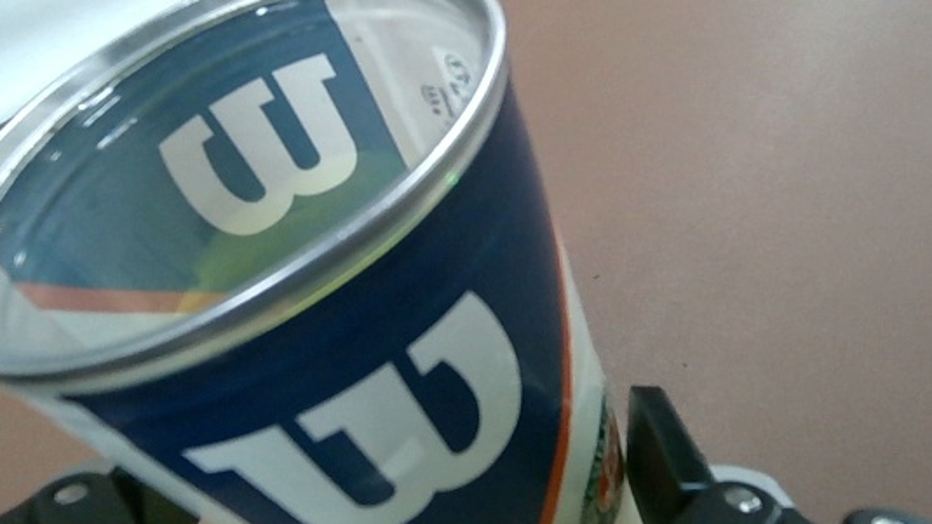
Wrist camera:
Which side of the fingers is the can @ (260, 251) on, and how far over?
0.039 m left
